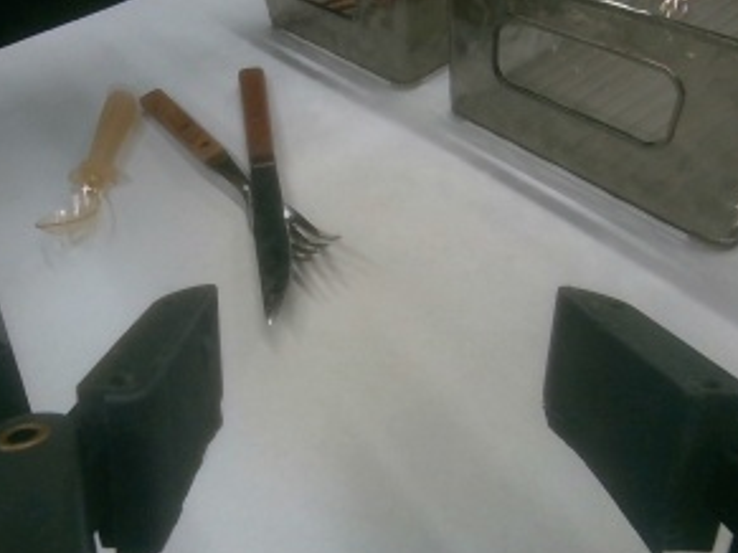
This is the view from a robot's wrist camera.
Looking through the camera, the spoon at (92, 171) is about 0.297 m away.
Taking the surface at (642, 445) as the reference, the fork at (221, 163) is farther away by 0.206 m.
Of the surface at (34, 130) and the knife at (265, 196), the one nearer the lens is the knife at (265, 196).
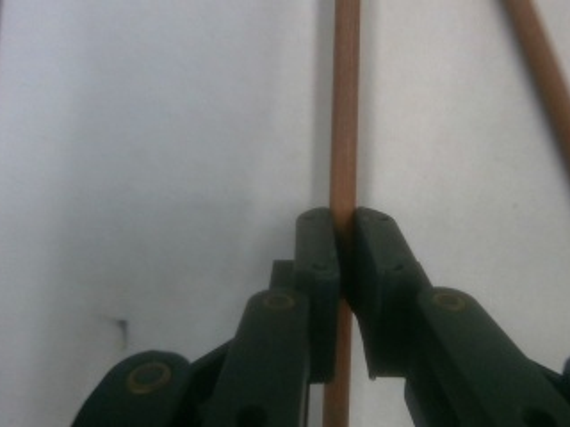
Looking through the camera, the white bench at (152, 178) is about 0.118 m away.
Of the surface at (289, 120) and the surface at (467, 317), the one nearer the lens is the surface at (467, 317).
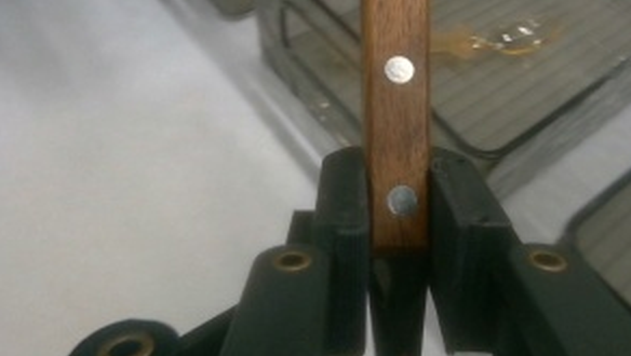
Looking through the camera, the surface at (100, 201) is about 0.221 m away.
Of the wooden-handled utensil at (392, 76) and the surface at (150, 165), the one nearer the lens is the wooden-handled utensil at (392, 76).
